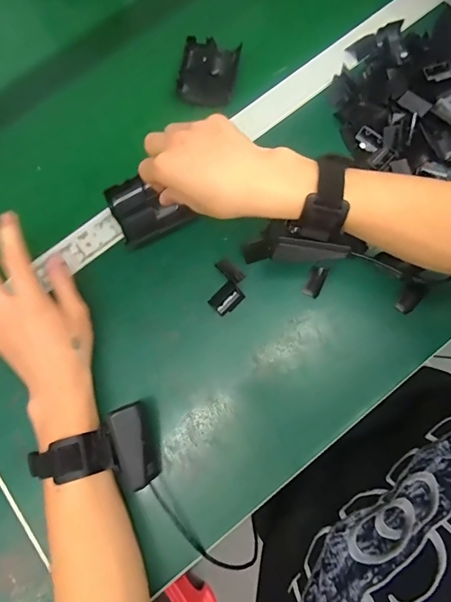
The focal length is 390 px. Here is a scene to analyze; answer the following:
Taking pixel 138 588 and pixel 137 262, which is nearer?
pixel 138 588

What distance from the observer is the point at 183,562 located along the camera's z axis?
368 millimetres

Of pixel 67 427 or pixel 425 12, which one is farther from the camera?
pixel 425 12

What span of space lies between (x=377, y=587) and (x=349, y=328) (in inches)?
8.92

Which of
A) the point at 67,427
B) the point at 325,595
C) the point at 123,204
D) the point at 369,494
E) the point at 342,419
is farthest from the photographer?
the point at 123,204

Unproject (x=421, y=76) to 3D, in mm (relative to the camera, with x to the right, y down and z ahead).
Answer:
(215, -246, 431)

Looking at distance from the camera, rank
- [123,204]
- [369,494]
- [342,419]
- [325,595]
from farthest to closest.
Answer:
1. [123,204]
2. [342,419]
3. [369,494]
4. [325,595]

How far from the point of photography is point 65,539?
31.9cm

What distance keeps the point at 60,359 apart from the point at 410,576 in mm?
298

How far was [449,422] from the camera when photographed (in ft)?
0.988

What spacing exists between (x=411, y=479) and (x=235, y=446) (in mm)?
160

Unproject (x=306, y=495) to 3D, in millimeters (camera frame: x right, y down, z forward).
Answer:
(73, 177, 363)

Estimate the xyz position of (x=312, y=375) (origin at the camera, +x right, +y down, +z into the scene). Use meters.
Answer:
(0.087, 0.074, 0.395)

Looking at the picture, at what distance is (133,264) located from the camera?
41.4 cm

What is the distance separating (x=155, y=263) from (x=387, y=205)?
0.766ft

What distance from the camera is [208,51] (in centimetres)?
46.9

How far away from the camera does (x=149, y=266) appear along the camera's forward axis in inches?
16.51

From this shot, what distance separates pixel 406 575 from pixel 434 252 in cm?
22.0

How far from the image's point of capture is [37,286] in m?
0.355

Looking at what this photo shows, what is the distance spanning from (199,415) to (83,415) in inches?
4.22

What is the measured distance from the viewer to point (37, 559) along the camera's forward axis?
1.185 ft

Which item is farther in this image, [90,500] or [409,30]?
[409,30]

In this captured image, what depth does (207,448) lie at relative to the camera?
1.236 feet
